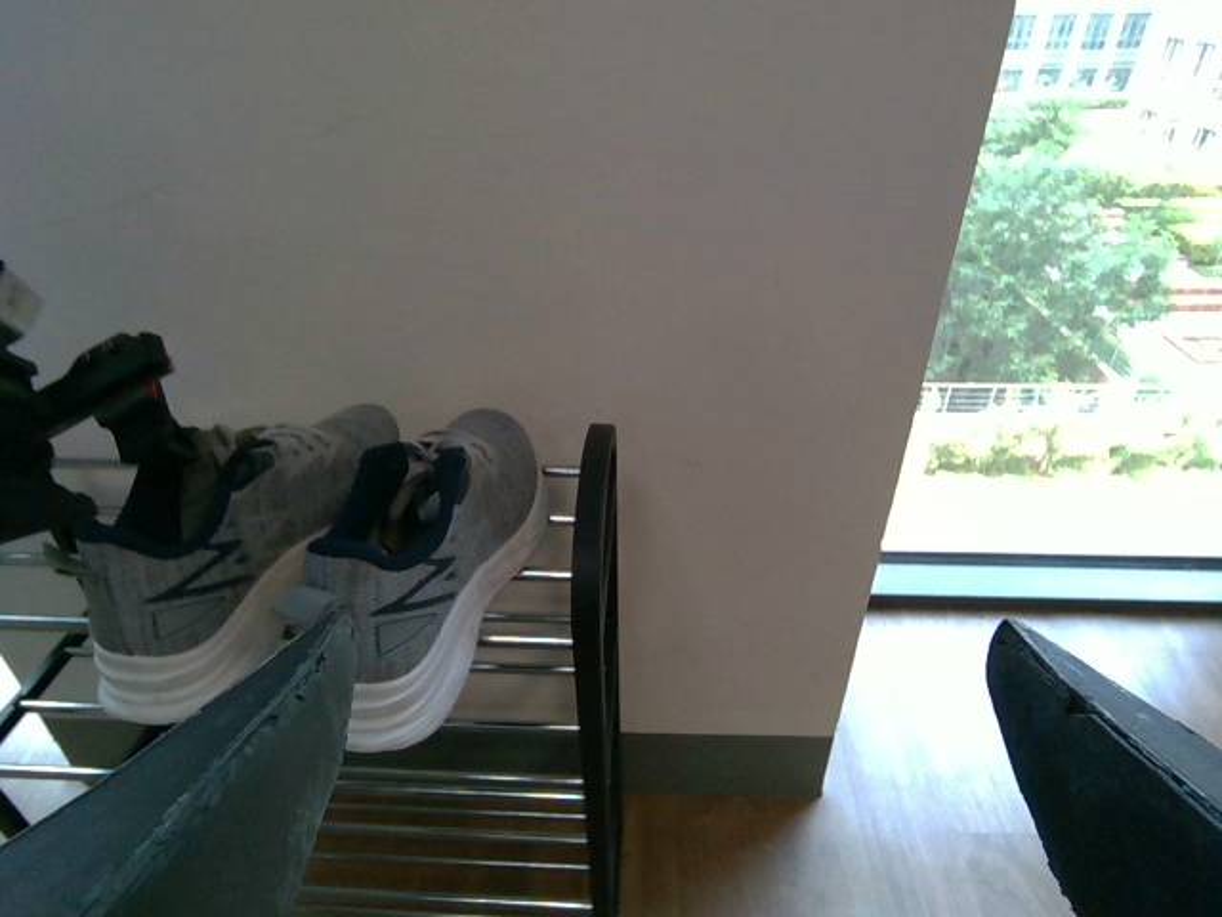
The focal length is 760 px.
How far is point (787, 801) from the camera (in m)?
0.970
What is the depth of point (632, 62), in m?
0.481
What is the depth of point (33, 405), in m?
0.334
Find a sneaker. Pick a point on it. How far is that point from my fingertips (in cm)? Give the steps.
Where the fingertips would meet: pixel (671, 638), depth: about 10.0 cm
Sneaker: pixel (205, 543), depth: about 37.3 cm
Forward = object depth - fingertip depth = 37.3 - 10.0 = 27.3 cm
Right of the fingertips: about -20.8 cm
Down from the fingertips: about 1.5 cm
Total distance = sqrt(forward^2 + right^2 + down^2) = sqrt(27.3^2 + (-20.8)^2 + 1.5^2) = 34.4 cm
